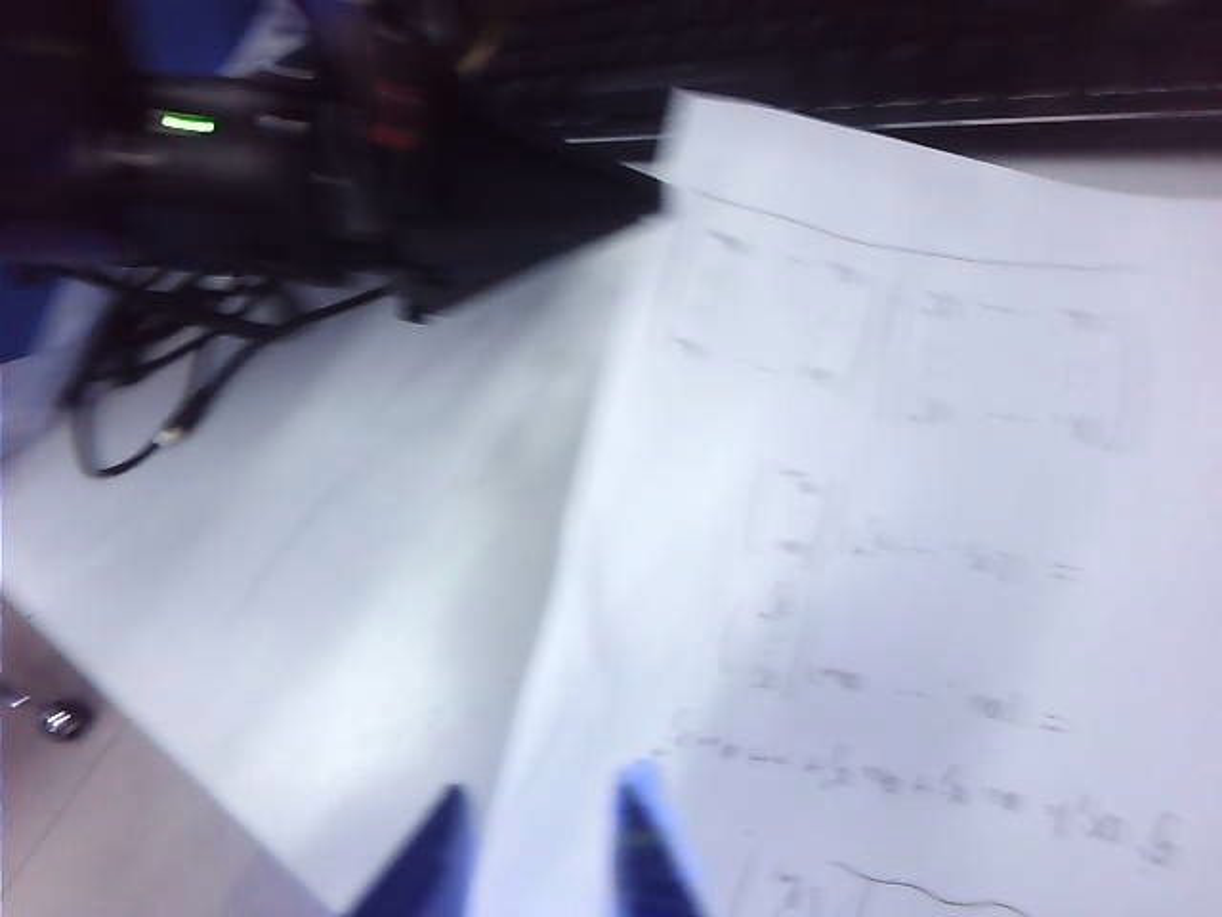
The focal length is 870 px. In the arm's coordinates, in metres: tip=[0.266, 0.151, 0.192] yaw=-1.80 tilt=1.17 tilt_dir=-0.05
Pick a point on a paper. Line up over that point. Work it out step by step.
Paper: at (888, 572)
Where the gripper would land: below the picture
Gap right in the picture ~ 0.025 m
Gap up in the picture ~ 0.099 m
Picture right, in the arm's axes = (cos(yaw), sin(yaw)) = (cos(-1.80), sin(-1.80)) = (-0.227, -0.974)
Picture up, in the arm's axes = (-sin(yaw), cos(yaw)) = (0.974, -0.227)
Move = gap right * picture right + gap up * picture up = 0.025 * (-0.227, -0.974) + 0.099 * (0.974, -0.227) = (0.091, -0.047) m
New position = tip + move = (0.266, 0.151) + (0.091, -0.047) = (0.357, 0.104) m
Distance to move = sqrt(0.091**2 + (-0.047)**2) = 0.102 m
Lined up already (within 0.02 m)? 0.102 >= 0.02, so no
